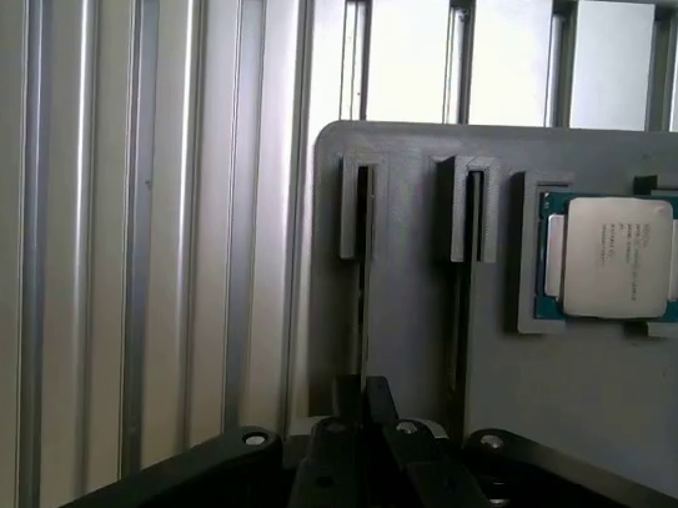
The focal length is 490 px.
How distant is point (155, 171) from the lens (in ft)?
0.61

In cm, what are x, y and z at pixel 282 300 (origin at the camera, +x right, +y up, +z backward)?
(-2.2, -1.8, -18.9)

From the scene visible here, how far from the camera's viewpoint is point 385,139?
0.18 meters

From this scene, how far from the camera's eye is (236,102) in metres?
0.19

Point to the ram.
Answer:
[360, 312]

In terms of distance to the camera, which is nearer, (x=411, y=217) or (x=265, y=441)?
(x=265, y=441)

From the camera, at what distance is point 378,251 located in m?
0.18

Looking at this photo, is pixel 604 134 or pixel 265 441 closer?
pixel 265 441

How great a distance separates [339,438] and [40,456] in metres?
0.15

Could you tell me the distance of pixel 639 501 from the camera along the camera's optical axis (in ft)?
0.27

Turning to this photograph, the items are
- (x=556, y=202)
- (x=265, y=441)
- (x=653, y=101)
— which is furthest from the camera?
(x=653, y=101)

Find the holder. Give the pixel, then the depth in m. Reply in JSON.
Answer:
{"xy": [410, 257], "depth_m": 0.184}

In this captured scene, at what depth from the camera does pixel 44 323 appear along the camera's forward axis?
0.18 m

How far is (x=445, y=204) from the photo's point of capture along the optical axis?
0.559ft

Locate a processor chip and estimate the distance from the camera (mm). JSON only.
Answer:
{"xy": [611, 257], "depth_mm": 173}

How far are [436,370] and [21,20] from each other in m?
0.20

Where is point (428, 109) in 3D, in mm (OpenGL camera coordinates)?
(34, 55, -188)

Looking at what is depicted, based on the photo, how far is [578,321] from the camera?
188 millimetres

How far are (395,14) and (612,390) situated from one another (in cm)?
16.5

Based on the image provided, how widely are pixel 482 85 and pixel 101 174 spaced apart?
0.15m
